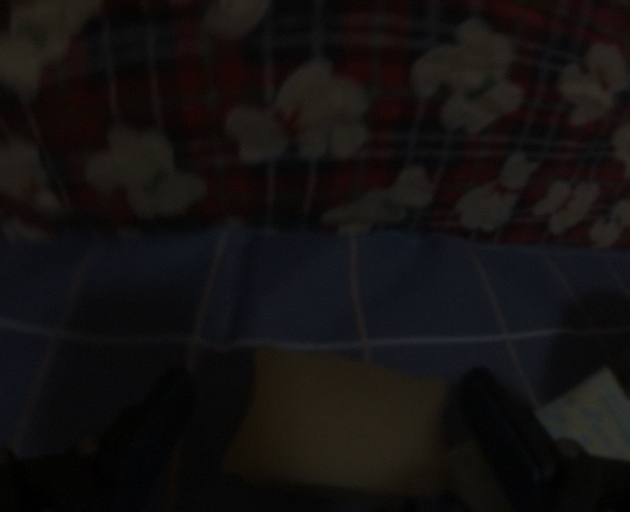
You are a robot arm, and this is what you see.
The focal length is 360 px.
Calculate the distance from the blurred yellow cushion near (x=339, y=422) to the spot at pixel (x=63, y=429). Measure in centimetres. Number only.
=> 13.6
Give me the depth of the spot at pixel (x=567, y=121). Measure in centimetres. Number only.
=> 19.6
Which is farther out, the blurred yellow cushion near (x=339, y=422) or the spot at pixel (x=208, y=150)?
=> spot at pixel (x=208, y=150)
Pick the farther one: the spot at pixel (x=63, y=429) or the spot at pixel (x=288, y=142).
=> spot at pixel (x=288, y=142)
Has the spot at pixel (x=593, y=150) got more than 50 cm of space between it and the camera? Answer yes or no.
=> no
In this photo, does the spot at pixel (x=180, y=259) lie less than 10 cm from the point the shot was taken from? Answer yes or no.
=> no
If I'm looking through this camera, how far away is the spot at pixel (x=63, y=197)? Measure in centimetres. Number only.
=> 19.6
